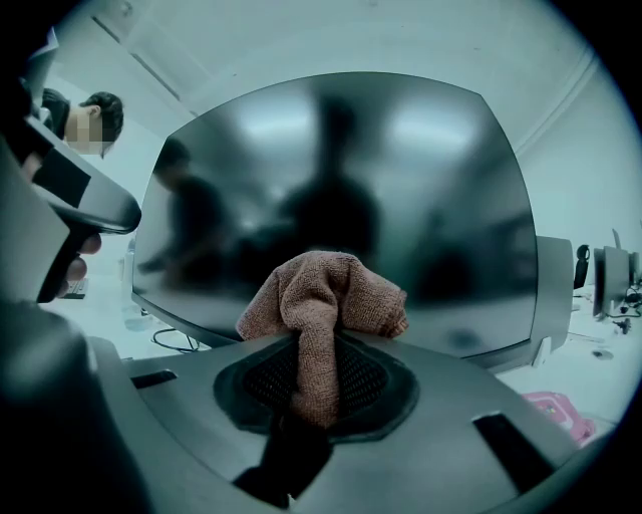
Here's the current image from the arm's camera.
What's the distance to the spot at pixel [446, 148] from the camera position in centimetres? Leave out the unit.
14.9
